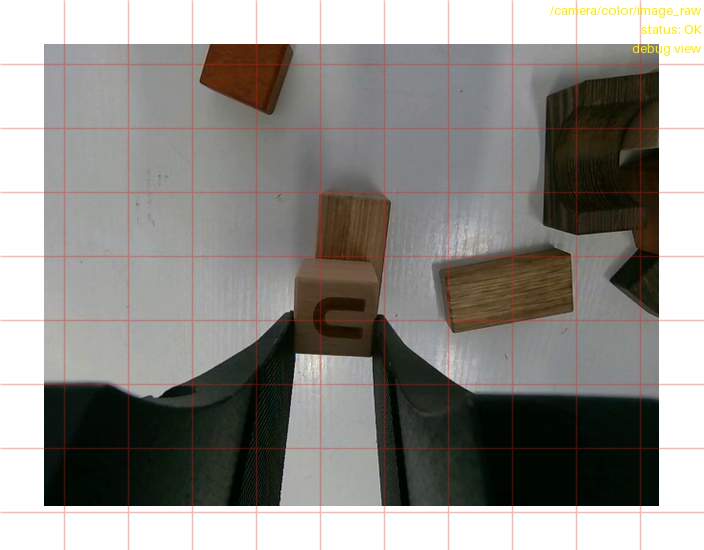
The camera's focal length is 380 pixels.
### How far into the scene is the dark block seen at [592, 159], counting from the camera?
16.4 centimeters.

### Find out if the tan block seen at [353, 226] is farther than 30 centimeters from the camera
Nope.

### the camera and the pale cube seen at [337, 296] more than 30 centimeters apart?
Nope.

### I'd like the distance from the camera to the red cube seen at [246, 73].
15.5 centimeters.

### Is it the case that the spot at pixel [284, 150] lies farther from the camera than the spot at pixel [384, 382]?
Yep.

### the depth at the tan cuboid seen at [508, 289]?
17.8 centimeters.

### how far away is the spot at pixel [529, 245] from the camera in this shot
18.6 centimeters.

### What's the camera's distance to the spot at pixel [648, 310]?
18.6 centimeters.

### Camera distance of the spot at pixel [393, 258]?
19.0 centimeters.

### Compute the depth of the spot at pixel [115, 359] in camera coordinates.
20.9 centimeters.

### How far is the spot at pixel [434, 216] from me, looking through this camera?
18.4 centimeters.

